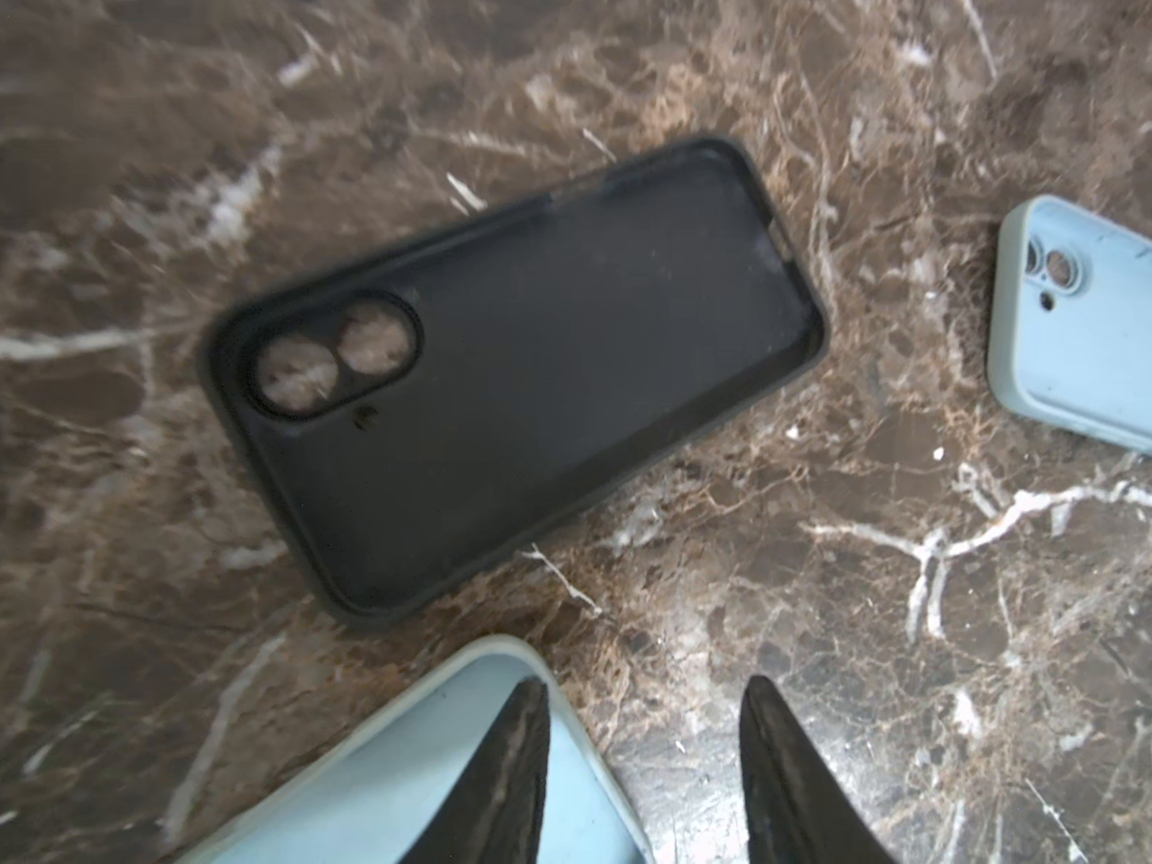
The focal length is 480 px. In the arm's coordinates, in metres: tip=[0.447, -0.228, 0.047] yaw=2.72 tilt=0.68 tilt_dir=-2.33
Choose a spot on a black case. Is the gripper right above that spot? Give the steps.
Black case: pixel (613, 310)
Spot straight below the gripper: (605, 663)
Error right in the picture ≈ 0.001 m
Error up in the picture ≈ 0.088 m
Picture right, in the arm's axes = (cos(yaw), sin(yaw)) = (cos(2.72), sin(2.72)) = (-0.912, 0.409)
Picture up, in the arm's axes = (-sin(yaw), cos(yaw)) = (-0.409, -0.912)
Move = error right * picture right + error up * picture up = 0.001 * (-0.912, 0.409) + 0.088 * (-0.409, -0.912) = (-0.037, -0.080) m
New position = tip + move = (0.447, -0.228) + (-0.037, -0.080) = (0.410, -0.308) m
Distance to move = sqrt((-0.037)^2 + (-0.080)^2) = 0.088 m
Lined up (within 0.02 m)? 0.088 >= 0.02, so no
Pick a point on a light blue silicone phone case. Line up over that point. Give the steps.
Light blue silicone phone case: pixel (1141, 352)
Spot straight below the gripper: (605, 663)
Error right in the picture ≈ 0.210 m
Error up in the picture ≈ 0.093 m
Picture right, in the arm's axes = (cos(yaw), sin(yaw)) = (cos(2.72), sin(2.72)) = (-0.912, 0.409)
Picture up, in the arm's axes = (-sin(yaw), cos(yaw)) = (-0.409, -0.912)
Move = error right * picture right + error up * picture up = 0.210 * (-0.912, 0.409) + 0.093 * (-0.409, -0.912) = (-0.230, 0.001) m
New position = tip + move = (0.447, -0.228) + (-0.230, 0.001) = (0.217, -0.227) m
Distance to move = sqrt((-0.230)^2 + 0.001^2) = 0.230 m
Already lined up (within 0.02 m)? 0.230 >= 0.02, so no
